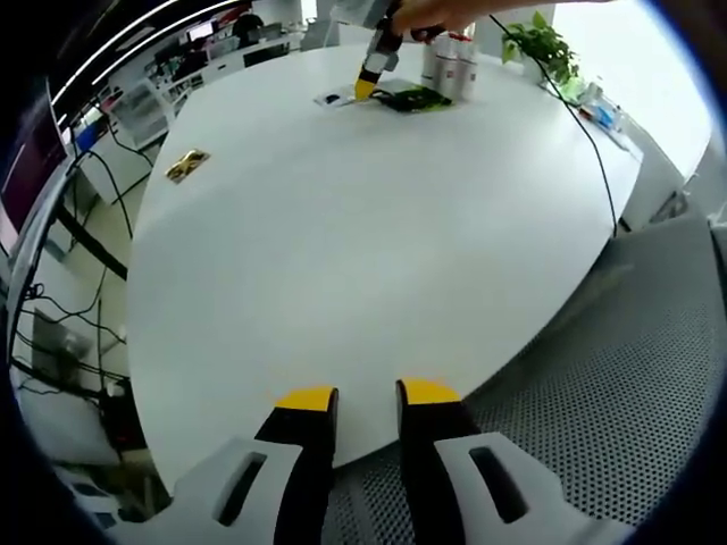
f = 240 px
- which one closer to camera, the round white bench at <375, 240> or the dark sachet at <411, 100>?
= round white bench
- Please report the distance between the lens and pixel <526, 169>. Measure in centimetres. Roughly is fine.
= 23
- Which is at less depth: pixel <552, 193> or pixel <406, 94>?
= pixel <552, 193>
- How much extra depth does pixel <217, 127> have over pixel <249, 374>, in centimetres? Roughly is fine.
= 17
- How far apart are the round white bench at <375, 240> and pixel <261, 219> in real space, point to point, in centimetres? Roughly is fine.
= 10
